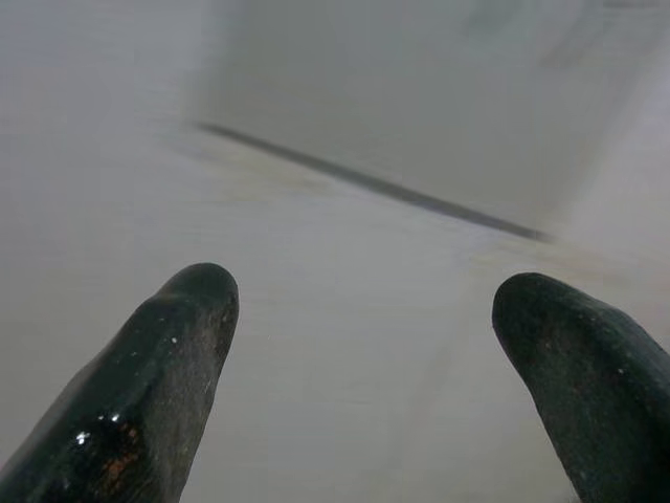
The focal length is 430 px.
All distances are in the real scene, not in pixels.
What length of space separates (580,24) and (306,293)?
0.908 feet

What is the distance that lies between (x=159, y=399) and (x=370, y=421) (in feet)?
1.371

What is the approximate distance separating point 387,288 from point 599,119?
0.210m

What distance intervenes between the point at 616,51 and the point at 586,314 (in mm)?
315

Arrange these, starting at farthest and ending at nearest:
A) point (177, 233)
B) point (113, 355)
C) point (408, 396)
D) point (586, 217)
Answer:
1. point (408, 396)
2. point (586, 217)
3. point (177, 233)
4. point (113, 355)

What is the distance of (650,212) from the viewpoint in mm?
379

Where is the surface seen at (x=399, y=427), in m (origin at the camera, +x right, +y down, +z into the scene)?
(0.066, 0.182, 0.456)

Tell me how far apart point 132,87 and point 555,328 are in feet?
0.892

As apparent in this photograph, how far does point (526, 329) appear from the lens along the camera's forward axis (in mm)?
90

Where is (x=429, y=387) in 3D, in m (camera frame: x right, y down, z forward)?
(0.093, 0.133, 0.434)

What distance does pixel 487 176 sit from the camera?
0.331 m

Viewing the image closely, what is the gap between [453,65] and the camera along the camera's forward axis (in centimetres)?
28.6

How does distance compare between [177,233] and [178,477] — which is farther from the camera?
[177,233]

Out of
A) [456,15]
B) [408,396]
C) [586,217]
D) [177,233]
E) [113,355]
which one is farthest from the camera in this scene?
[408,396]

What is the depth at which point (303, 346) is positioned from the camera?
382 millimetres

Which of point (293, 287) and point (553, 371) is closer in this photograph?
point (553, 371)

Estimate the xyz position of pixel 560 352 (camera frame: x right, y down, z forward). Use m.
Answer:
(0.040, 0.018, 0.078)

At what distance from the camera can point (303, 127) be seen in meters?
0.289

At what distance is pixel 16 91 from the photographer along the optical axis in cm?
25.3

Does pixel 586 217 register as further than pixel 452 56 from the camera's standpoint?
Yes

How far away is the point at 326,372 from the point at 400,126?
231 millimetres

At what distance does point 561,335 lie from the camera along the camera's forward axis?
0.078m

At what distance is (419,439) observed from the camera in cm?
47.0
